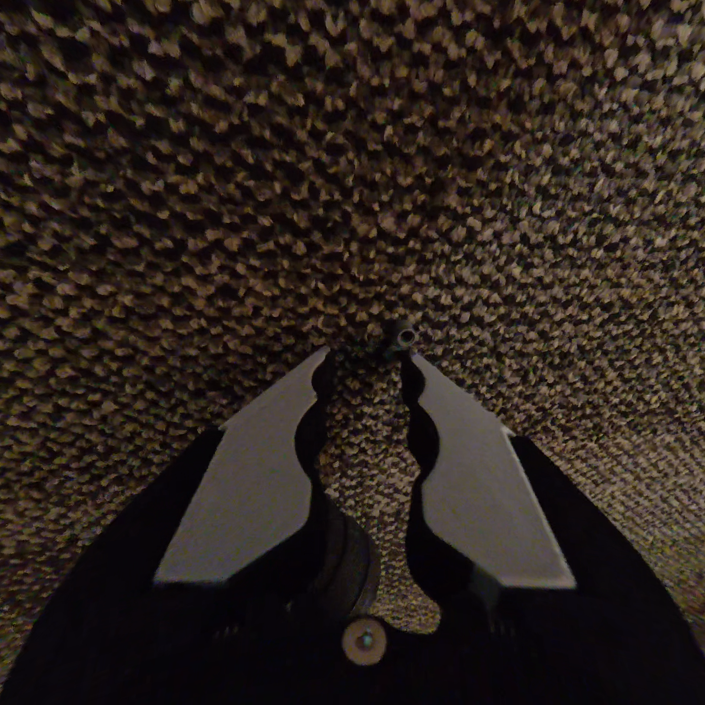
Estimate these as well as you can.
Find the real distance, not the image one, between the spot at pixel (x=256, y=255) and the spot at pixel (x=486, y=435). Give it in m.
0.092 m
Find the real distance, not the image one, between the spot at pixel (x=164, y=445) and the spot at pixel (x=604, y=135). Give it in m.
0.196 m
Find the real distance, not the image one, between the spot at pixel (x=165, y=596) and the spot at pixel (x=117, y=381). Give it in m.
0.109 m
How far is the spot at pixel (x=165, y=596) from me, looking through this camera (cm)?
5.8 cm
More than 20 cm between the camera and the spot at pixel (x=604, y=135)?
no
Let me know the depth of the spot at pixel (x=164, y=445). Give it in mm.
165 mm
